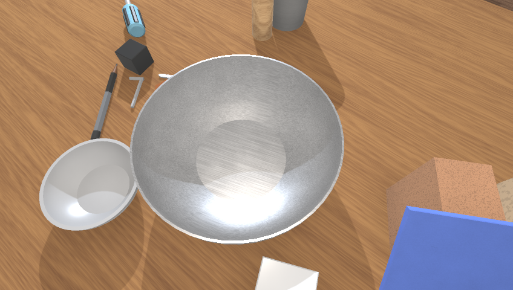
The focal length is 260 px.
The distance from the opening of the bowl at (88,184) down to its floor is 26 mm.
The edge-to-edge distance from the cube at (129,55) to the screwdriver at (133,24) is 33 mm.
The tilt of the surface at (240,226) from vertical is 48 degrees.
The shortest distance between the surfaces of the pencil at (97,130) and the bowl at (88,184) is 25 mm.
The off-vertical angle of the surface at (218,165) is 90 degrees.
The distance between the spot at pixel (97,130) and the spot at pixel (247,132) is 187 mm.
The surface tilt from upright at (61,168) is 23 degrees.
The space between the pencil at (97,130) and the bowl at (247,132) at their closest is 87 mm.
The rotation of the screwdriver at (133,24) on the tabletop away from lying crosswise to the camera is 67 degrees.
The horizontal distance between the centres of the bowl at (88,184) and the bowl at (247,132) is 158 mm.
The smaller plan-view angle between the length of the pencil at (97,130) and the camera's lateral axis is 89 degrees.
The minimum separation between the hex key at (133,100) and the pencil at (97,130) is 18 mm.
